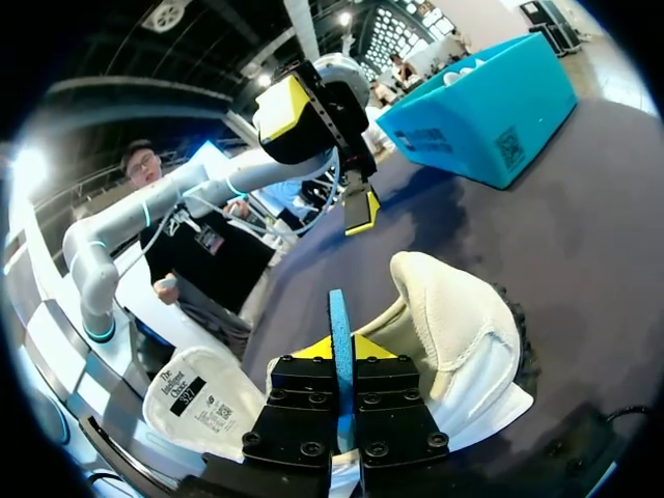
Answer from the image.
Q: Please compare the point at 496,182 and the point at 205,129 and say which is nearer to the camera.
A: point at 496,182
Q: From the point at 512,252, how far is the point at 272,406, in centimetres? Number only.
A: 21.4
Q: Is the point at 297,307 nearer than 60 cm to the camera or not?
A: yes
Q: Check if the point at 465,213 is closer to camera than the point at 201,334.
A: yes
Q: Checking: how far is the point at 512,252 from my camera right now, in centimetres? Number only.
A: 16.1
